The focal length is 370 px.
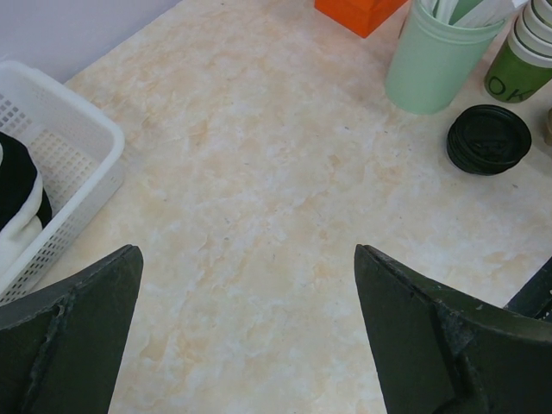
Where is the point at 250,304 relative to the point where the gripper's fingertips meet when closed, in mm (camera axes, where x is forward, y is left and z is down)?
(326, 21, 104)

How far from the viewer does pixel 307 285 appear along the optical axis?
18.95 inches

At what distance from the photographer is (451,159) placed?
1.754 feet

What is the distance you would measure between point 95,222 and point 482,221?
1.742 feet

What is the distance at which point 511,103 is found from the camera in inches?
22.22

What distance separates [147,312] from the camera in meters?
0.474

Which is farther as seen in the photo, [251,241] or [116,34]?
[116,34]

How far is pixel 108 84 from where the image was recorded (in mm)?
613

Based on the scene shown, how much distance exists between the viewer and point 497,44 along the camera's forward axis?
60.5cm

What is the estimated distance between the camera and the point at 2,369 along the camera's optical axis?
6.1cm

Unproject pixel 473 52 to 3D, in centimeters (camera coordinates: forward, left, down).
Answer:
(46.0, -23.5, -18.5)

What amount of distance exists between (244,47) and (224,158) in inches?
8.35

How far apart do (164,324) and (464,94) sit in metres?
0.541

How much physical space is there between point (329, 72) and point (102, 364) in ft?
1.893

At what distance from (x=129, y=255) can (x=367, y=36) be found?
0.610m

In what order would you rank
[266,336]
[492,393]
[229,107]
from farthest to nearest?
[229,107] → [266,336] → [492,393]

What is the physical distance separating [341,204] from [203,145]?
0.223 metres

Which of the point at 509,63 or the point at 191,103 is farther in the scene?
the point at 191,103

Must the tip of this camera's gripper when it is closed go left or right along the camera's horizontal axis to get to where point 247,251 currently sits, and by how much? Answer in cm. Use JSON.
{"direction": "left", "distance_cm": 2.8}

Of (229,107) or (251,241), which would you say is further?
(229,107)

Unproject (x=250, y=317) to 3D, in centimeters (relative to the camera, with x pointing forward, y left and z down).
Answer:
(46.9, 3.3, 14.0)

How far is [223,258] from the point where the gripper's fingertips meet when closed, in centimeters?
35.7

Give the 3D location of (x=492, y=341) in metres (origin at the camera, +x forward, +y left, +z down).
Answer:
(0.069, -0.039, 0.024)

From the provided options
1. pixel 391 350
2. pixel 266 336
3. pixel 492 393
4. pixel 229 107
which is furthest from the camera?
pixel 229 107

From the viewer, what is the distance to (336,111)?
0.574 m

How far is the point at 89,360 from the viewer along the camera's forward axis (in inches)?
3.80

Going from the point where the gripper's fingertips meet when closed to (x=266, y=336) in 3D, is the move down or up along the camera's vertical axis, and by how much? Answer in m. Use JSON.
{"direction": "down", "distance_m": 0.141}
